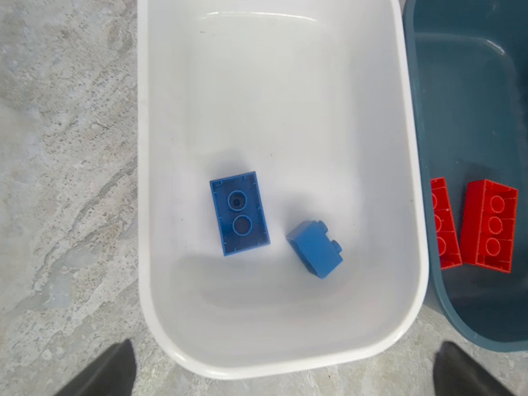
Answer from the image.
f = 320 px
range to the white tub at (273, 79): 252 mm
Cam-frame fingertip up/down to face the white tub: up
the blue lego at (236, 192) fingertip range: 132 mm
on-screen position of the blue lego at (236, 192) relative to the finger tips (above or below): above
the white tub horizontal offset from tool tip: 5 mm to the left
